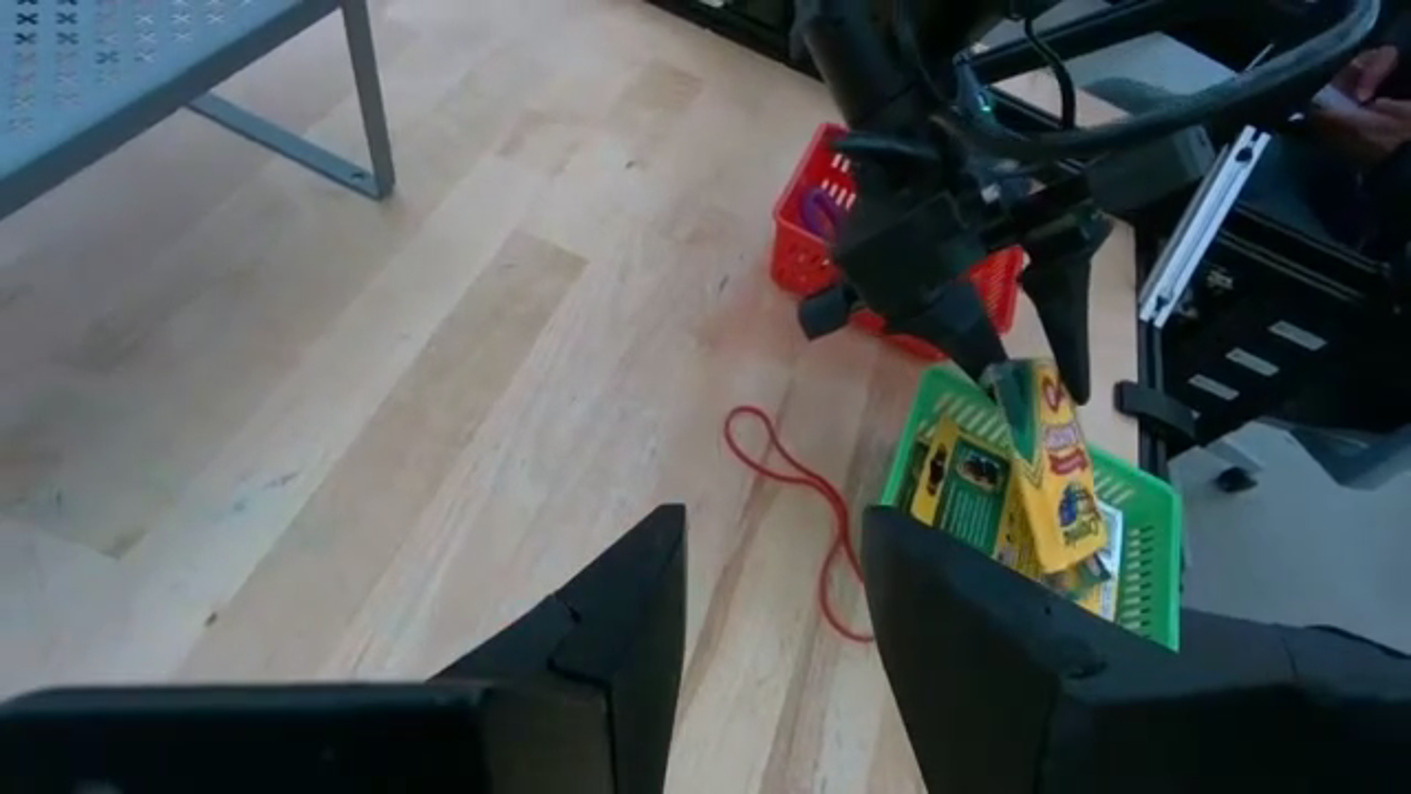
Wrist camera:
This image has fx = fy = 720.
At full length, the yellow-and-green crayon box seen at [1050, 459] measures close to 4 inches.
